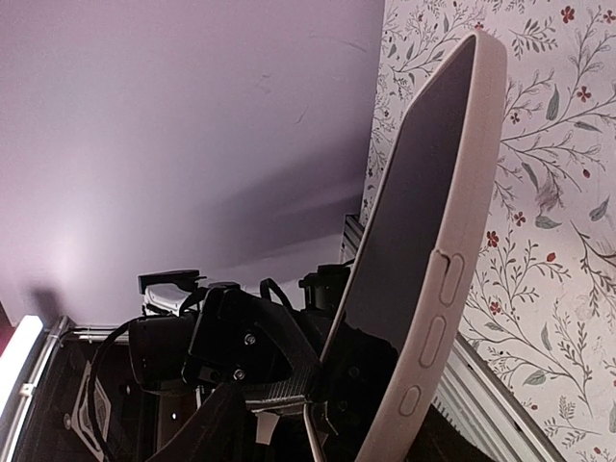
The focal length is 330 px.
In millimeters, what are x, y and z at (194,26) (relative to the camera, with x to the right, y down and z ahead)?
(-212, -374, 502)

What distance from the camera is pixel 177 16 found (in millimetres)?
485

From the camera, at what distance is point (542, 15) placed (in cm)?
21.5

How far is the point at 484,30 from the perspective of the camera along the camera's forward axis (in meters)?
0.295

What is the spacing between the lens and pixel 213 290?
19.0cm

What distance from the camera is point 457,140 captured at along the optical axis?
0.075 m

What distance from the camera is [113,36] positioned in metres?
0.462

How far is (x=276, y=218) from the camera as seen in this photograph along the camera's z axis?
70.8cm

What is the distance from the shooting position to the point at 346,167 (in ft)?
2.300

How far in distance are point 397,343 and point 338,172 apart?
2.125ft

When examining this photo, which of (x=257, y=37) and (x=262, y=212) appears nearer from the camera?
(x=257, y=37)

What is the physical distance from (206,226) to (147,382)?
49.3cm

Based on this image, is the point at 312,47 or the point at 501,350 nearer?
the point at 501,350

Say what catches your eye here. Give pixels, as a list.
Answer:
- phone (414, 192)

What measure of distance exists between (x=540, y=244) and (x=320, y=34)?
541 millimetres

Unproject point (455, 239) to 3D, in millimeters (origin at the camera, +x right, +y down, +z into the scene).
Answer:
(33, 2, 69)

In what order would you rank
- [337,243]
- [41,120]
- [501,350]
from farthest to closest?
[337,243]
[41,120]
[501,350]

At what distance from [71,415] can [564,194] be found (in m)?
3.786
